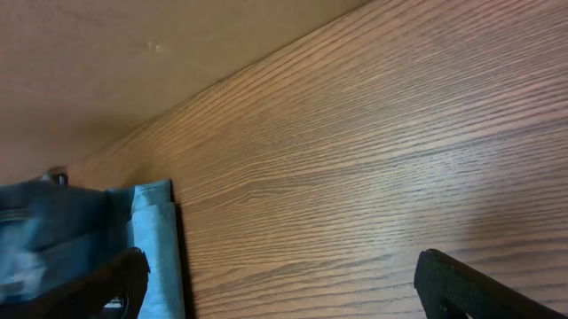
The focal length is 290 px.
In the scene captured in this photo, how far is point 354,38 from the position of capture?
306mm

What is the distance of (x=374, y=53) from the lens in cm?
29.3

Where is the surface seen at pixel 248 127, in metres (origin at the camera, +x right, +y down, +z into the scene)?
(-0.043, -0.041, 0.375)

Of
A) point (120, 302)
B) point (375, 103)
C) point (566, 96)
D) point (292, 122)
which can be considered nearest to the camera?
point (120, 302)

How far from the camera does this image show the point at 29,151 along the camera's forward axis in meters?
0.522

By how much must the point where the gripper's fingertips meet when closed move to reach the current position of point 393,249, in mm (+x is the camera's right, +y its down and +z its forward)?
(105, 50, 173)

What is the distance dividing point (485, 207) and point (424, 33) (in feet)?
0.543

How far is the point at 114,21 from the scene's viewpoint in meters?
0.267

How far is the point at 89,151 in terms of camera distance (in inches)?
23.15

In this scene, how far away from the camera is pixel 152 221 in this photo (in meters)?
0.397

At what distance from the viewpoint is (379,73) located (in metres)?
0.289

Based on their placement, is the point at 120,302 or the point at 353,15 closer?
the point at 120,302

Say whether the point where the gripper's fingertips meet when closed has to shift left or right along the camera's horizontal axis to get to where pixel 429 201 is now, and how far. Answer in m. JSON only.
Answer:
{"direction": "right", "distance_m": 0.132}

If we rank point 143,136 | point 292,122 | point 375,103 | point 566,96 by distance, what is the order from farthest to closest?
point 143,136 > point 292,122 > point 375,103 > point 566,96

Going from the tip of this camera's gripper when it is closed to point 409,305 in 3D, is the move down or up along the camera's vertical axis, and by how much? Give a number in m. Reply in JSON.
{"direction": "down", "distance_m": 0.097}

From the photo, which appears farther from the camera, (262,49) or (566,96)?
(262,49)

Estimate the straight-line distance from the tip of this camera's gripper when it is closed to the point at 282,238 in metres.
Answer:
0.245

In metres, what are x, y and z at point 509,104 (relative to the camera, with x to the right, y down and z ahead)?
(0.184, -0.044, 0.230)

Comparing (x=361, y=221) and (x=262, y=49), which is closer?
(x=361, y=221)

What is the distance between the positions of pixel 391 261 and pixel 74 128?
511 millimetres

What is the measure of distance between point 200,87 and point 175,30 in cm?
12.6

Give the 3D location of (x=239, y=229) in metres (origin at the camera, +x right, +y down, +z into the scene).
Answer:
(-0.054, 0.092, 0.369)

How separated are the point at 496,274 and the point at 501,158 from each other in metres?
0.092

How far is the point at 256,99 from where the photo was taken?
0.371 metres

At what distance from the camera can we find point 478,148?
0.239 metres

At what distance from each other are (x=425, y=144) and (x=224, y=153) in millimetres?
246

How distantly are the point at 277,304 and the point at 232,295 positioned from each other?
0.068 m
